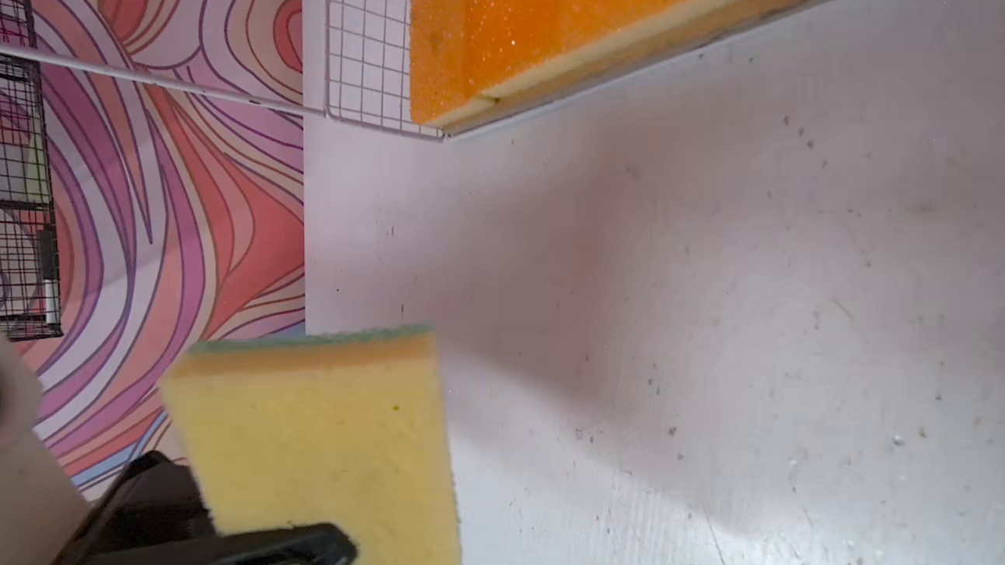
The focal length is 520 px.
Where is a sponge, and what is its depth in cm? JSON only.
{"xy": [307, 420], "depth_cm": 13.5}
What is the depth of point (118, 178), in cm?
63.0
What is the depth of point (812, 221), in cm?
15.9
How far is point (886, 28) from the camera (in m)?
0.141
